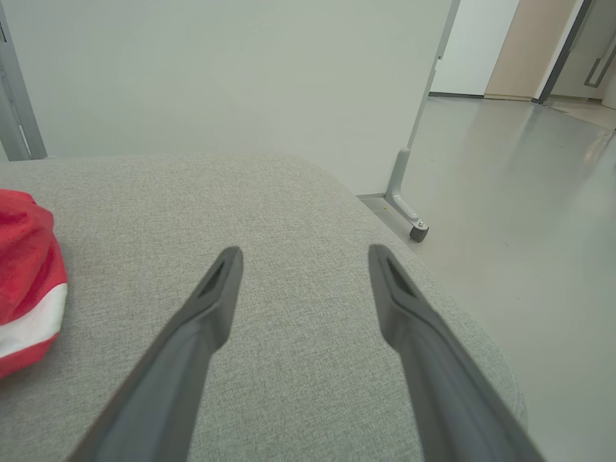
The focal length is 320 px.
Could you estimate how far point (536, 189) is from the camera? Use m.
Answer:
1.549 metres
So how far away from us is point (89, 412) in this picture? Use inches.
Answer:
6.5 inches
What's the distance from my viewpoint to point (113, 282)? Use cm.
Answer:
23.2 centimetres
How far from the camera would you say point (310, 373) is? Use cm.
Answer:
20.7 centimetres
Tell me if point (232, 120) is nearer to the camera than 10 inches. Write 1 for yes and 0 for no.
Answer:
0
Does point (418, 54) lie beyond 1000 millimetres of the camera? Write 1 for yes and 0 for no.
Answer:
0
